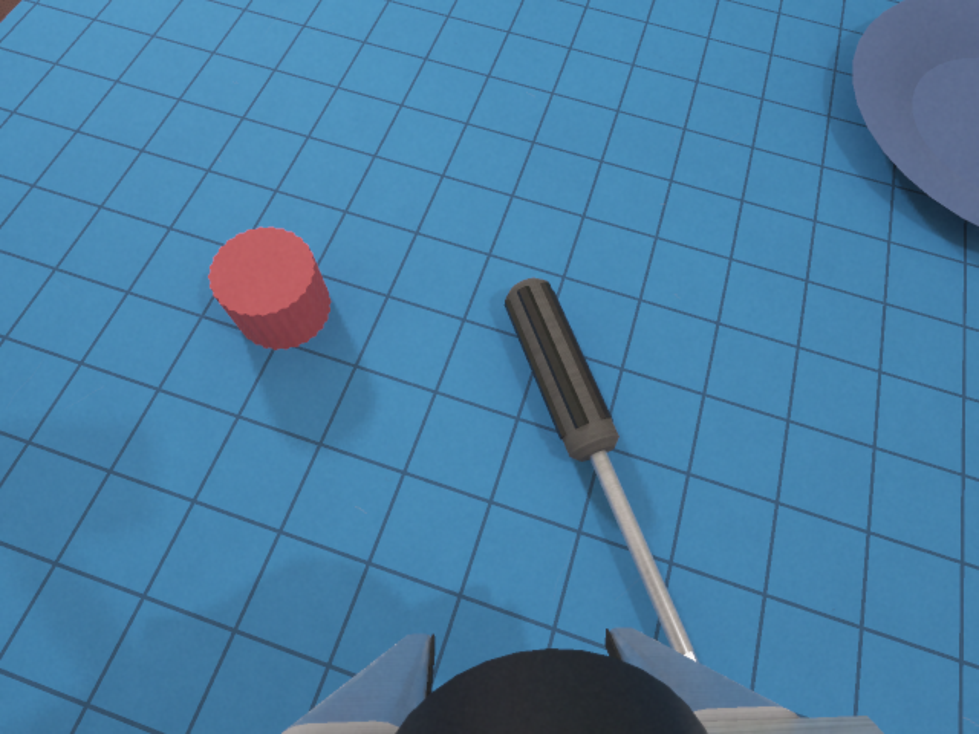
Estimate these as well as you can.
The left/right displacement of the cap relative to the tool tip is 3.4 inches left.
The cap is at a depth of 9.0 inches.
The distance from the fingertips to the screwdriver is 3.6 inches.
